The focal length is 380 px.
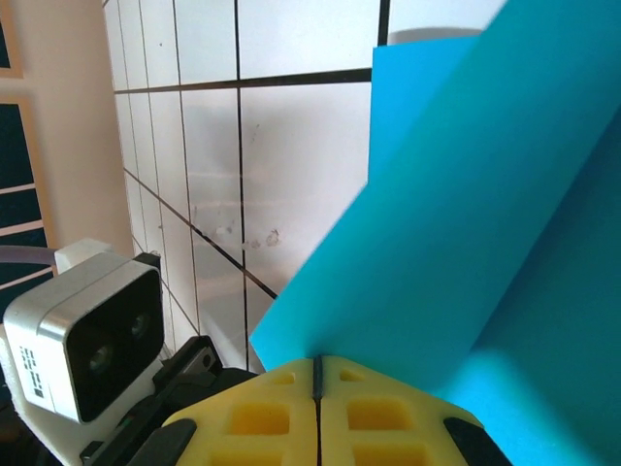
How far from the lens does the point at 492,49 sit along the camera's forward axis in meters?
0.073

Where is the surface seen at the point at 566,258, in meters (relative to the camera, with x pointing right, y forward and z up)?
(0.053, 0.079, -0.004)

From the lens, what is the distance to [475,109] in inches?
3.00

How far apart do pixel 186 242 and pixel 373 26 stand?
0.823ft

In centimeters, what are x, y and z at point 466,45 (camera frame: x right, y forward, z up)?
(3.5, 8.5, 4.3)

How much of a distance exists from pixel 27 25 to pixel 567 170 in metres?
0.614

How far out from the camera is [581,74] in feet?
0.227

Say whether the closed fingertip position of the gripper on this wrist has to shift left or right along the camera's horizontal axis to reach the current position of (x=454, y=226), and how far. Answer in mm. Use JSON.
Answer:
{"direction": "right", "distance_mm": 29}

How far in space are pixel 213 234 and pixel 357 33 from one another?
0.172 metres

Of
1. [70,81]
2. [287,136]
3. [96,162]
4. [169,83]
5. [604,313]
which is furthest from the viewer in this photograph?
[96,162]

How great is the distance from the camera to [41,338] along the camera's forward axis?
107 mm

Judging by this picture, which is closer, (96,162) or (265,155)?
(265,155)

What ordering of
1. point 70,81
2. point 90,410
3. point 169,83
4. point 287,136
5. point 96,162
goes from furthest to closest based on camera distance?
point 96,162, point 70,81, point 169,83, point 287,136, point 90,410

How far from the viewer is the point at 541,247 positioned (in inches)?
3.27

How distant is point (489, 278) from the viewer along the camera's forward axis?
0.285 ft

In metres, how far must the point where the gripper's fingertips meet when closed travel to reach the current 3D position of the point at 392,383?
0.024

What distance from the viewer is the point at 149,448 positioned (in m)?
0.058

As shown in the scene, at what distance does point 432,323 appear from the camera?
0.302ft

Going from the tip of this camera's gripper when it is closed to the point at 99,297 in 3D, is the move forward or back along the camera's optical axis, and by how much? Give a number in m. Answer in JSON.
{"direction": "forward", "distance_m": 0.025}

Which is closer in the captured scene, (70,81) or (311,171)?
(311,171)

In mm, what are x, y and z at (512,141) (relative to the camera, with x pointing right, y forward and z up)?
(40, 76, 19)

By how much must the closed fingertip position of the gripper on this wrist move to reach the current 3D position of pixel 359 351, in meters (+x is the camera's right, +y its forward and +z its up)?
(0.010, 0.001, 0.006)

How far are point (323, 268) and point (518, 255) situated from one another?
0.143 ft

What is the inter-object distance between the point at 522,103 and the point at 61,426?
17.1 centimetres

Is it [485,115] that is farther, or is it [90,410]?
[90,410]

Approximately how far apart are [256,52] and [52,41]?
0.470 m

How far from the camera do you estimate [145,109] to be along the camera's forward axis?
37.1 cm
